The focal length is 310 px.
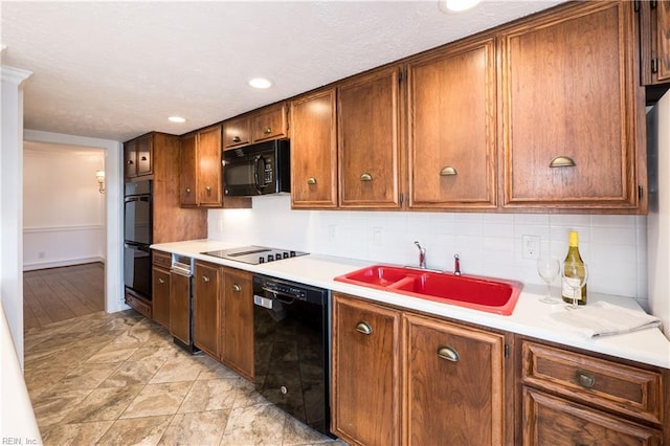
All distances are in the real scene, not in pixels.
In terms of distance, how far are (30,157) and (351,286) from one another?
808cm

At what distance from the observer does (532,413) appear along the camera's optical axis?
1.12 m

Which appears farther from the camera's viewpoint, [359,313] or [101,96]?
[101,96]

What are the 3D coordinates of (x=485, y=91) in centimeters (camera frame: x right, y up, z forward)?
(72, 63, 147)

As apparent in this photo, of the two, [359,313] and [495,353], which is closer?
[495,353]

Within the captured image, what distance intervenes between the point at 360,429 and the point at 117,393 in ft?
6.08

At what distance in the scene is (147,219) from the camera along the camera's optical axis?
3.43m

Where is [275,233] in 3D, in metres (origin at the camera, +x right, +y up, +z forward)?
(-0.58, -0.11, 2.99)

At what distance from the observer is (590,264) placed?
1.50m

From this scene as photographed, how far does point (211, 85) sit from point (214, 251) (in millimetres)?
1447

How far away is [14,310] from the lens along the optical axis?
1883mm

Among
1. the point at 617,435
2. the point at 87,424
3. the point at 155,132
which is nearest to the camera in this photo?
the point at 617,435

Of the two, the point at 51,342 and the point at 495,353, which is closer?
the point at 495,353

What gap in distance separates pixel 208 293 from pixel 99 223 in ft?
22.3

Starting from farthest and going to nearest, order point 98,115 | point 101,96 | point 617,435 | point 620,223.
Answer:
point 98,115
point 101,96
point 620,223
point 617,435

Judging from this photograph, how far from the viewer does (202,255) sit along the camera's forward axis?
261 centimetres

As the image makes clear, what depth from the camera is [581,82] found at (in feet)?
4.08

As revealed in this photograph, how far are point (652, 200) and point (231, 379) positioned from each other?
2748 millimetres

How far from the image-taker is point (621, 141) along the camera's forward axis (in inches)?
46.1

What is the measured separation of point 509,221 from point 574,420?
0.97 m

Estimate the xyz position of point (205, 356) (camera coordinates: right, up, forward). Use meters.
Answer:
(-1.18, -1.21, 2.79)

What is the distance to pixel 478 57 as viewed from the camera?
1.49 m

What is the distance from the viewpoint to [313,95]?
2.17 m
